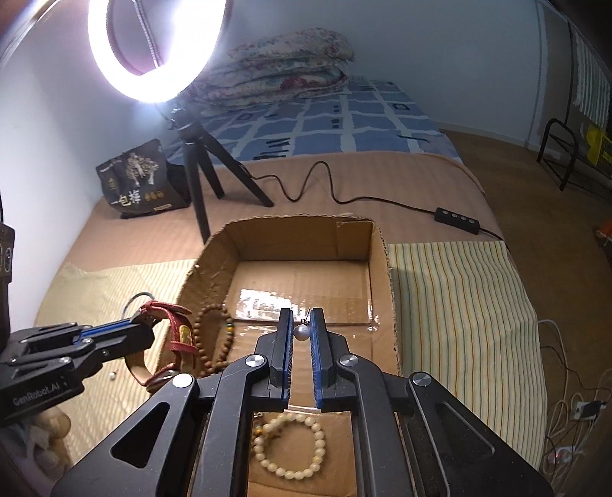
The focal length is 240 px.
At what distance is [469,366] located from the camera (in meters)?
0.156

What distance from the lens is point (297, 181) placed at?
15.16 inches

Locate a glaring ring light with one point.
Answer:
(153, 50)

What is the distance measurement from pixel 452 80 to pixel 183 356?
1683 millimetres

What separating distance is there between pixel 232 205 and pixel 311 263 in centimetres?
19.9

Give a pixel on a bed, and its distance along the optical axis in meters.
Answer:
(344, 180), 0.367 meters

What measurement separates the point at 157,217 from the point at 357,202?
0.378 metres

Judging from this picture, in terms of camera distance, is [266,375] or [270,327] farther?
[270,327]

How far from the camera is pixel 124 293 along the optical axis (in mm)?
288

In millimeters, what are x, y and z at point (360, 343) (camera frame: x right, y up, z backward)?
(53, -80, -196)

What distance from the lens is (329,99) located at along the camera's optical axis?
77.5cm

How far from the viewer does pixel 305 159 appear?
0.430 meters

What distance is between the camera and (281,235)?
245 mm

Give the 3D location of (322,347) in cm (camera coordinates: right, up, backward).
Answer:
(0.8, -3.7, -8.7)

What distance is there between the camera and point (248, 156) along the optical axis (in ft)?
1.703

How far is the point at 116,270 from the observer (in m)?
0.326

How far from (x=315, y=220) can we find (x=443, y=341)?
0.170 metres

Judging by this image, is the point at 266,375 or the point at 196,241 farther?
the point at 196,241
